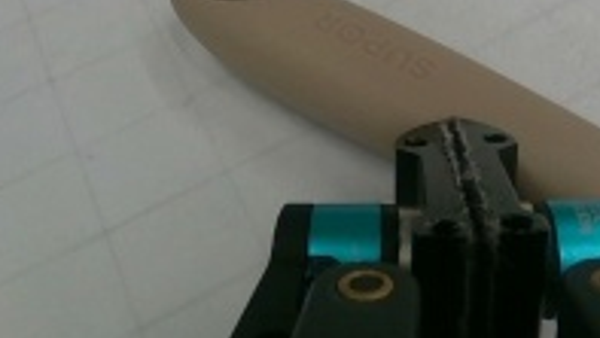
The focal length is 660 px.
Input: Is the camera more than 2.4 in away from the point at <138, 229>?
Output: Yep
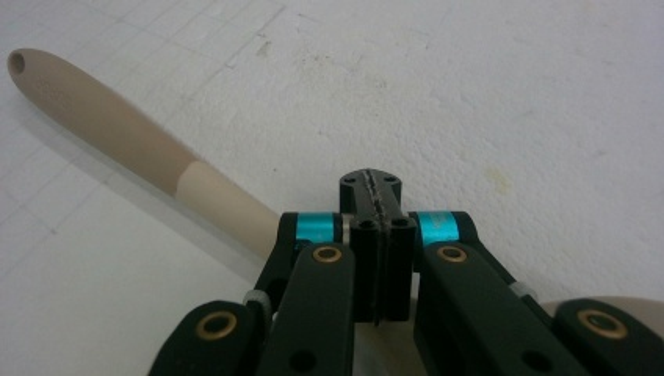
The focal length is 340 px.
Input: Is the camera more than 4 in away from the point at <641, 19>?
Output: Yep
